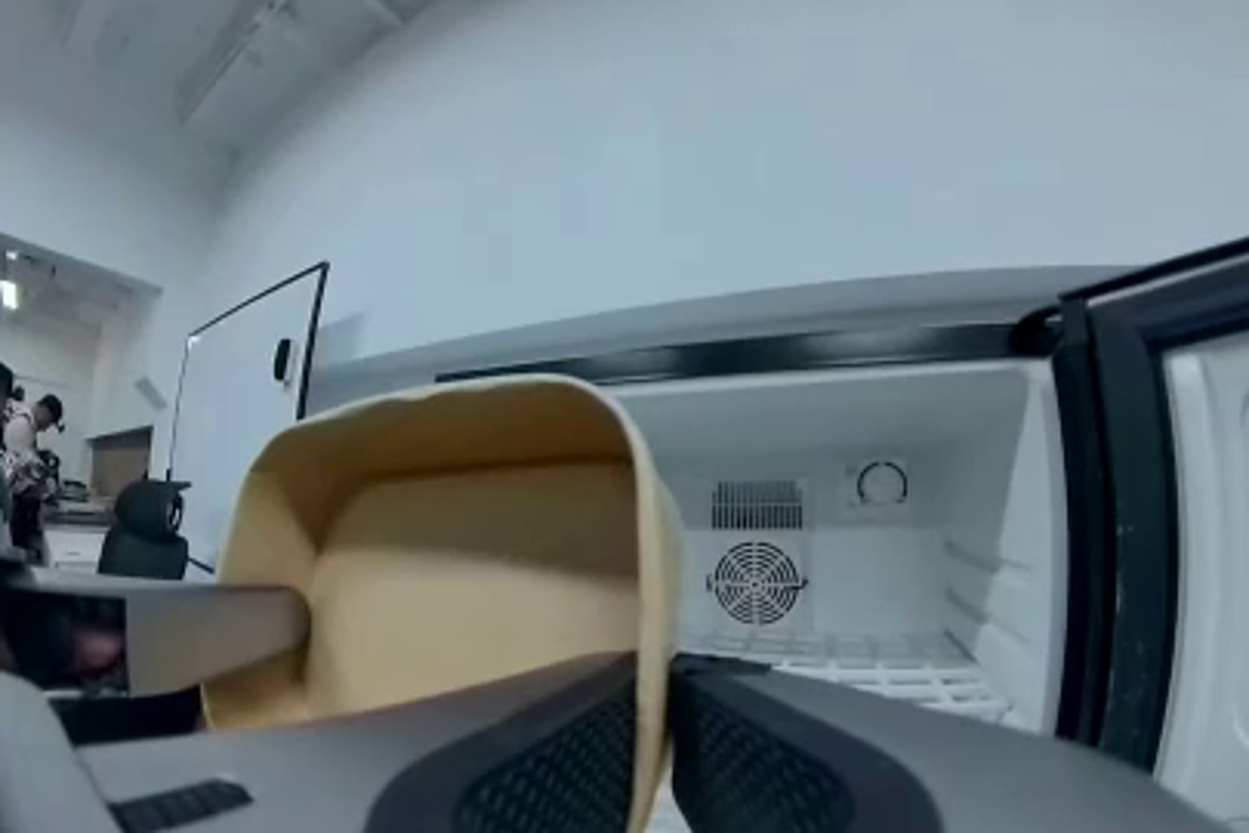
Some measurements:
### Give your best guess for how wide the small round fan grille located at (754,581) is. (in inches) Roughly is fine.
3 inches

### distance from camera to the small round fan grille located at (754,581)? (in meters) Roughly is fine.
0.44 meters

